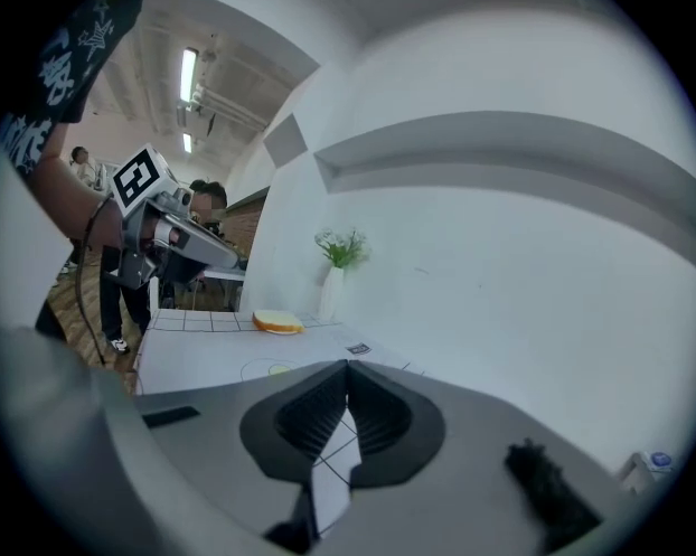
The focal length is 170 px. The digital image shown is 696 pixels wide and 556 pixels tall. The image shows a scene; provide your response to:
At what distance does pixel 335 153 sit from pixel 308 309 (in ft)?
2.488

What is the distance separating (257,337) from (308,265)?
1.751ft

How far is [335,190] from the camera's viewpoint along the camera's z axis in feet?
2.659

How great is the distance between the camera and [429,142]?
0.441 metres

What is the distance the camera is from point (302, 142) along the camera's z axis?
2.247 ft

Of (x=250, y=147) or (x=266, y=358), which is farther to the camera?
(x=250, y=147)

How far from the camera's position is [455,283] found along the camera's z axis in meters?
0.419

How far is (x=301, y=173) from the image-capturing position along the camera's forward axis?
0.716 metres

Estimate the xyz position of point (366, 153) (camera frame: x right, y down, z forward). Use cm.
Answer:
(7.7, -52.8, 61.9)

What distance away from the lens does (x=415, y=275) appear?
50.1 centimetres

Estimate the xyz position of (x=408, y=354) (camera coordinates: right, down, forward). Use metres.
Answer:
(0.188, 0.237, 0.481)

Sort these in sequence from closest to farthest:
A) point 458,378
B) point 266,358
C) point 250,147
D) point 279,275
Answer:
point 266,358, point 458,378, point 279,275, point 250,147

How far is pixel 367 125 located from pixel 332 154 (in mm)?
246

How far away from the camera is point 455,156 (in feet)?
1.403

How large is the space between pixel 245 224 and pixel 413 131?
2258 millimetres

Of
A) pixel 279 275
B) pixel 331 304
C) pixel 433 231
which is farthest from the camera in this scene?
pixel 279 275

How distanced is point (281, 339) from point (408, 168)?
0.710 m

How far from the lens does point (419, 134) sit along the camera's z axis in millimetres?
424

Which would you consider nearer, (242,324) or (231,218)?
(242,324)

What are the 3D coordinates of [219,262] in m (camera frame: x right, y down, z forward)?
(-0.160, -0.019, 0.182)

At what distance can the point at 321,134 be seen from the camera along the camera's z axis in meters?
0.695

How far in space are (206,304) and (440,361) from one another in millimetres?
2538

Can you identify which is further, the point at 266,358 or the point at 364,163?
the point at 364,163
